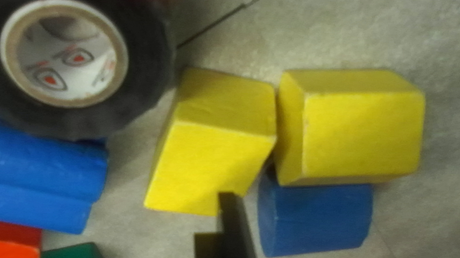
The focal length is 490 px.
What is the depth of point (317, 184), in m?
0.180
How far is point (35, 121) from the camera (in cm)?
13.5
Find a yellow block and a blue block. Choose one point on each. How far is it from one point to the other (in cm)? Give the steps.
Yellow block: at (219, 133), depth: about 14.7 cm
Blue block: at (33, 177), depth: about 14.6 cm
Offset across the image: about 5.7 cm
Depth offset = 14.7 - 14.6 = 0.1 cm
Distance = sqrt(offset across the image^2 + depth offset^2) = sqrt(5.7^2 + 0.1^2) = 5.7 cm
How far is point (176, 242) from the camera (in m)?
0.243
